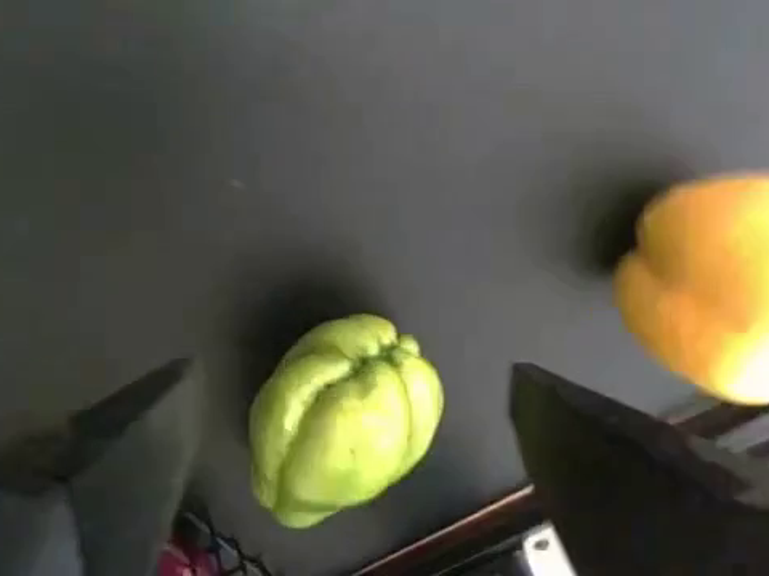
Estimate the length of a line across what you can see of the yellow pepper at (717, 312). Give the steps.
Physical size: about 7.9 cm
Opposite edges: (717, 176), (717, 397)
Size in the image = 397 - 176 = 221 px
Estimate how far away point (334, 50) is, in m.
0.160
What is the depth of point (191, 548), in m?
0.237
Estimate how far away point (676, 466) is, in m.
0.065
